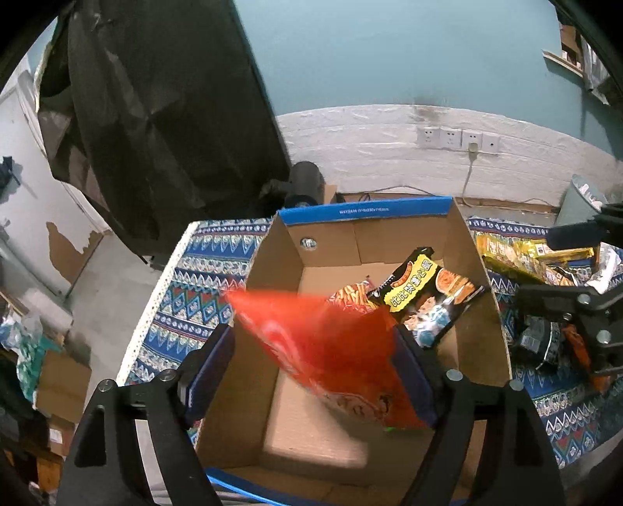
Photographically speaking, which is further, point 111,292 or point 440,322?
point 111,292

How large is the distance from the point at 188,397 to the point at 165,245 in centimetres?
70.5

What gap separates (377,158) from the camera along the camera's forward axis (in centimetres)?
81.1

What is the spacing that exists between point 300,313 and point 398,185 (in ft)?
3.02

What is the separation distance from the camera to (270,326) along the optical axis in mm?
108

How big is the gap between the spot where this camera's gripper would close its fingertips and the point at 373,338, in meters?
0.04

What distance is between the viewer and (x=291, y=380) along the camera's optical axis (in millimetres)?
259

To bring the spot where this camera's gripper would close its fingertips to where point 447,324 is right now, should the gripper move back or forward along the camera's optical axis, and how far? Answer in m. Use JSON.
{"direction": "forward", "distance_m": 0.039}

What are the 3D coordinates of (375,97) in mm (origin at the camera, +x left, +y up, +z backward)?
(-213, 542, -625)

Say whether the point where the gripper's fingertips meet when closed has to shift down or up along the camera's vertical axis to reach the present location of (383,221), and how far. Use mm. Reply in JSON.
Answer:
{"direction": "up", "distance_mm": 86}

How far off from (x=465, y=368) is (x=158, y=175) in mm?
634

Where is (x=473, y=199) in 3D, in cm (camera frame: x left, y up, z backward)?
(-68.6, 26.4, -80.8)

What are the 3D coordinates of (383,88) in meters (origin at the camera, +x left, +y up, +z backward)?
(-0.236, 0.560, -0.590)

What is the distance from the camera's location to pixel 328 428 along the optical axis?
0.21 meters

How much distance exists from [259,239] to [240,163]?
1.098ft

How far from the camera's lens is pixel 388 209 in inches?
10.51

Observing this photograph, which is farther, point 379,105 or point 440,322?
point 379,105

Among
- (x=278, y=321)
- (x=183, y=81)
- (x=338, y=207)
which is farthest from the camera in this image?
(x=183, y=81)

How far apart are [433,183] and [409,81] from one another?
1.370 ft

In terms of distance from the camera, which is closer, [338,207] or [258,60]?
[338,207]

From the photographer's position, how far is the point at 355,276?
1.119 ft

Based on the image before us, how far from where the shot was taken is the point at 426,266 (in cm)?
20.4

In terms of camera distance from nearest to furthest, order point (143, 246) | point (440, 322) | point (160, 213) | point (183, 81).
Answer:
point (440, 322) < point (183, 81) < point (160, 213) < point (143, 246)

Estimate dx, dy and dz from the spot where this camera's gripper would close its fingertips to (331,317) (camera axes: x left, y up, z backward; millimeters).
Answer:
(-10, 11, 28)

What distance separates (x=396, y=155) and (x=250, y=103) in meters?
0.54

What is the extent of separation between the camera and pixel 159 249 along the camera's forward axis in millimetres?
686

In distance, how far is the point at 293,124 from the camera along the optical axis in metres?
0.78
